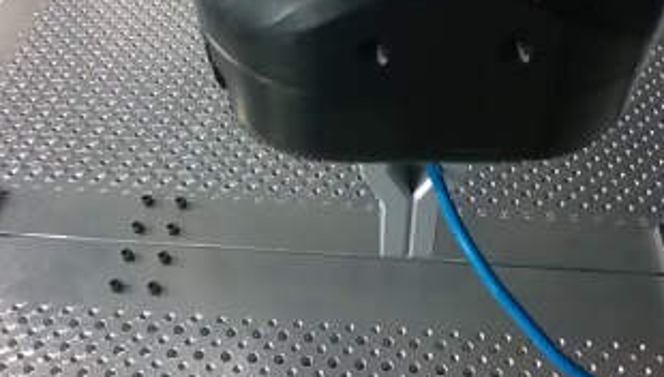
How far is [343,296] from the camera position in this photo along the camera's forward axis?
1.687ft

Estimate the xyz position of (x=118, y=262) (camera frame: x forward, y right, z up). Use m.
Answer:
(0.540, -0.175, -0.061)

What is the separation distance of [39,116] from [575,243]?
52.3cm

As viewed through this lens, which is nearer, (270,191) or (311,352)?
(311,352)

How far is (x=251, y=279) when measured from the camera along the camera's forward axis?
0.53 meters

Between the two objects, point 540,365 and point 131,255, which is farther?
point 131,255

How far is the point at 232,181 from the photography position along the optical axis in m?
0.60

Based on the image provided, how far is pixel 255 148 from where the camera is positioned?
2.067 feet

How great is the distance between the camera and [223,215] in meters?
0.57

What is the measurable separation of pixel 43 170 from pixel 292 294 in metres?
0.27

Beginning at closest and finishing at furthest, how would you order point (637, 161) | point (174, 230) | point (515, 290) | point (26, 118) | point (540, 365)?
point (540, 365)
point (515, 290)
point (174, 230)
point (637, 161)
point (26, 118)

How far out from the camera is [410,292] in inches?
20.32

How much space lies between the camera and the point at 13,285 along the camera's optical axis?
52.6cm

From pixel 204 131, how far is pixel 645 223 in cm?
41.7

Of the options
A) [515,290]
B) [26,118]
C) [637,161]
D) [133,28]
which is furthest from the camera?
[133,28]

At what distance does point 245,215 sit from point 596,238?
0.30 m

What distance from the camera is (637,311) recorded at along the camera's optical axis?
19.73 inches

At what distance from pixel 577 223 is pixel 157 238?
0.36 m

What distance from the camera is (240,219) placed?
56.9 cm

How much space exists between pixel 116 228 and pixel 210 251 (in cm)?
8.7

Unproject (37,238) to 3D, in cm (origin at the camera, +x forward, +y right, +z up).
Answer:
(55.9, -24.8, -4.3)

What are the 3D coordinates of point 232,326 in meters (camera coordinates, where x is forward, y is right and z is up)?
(0.498, -0.076, -0.106)
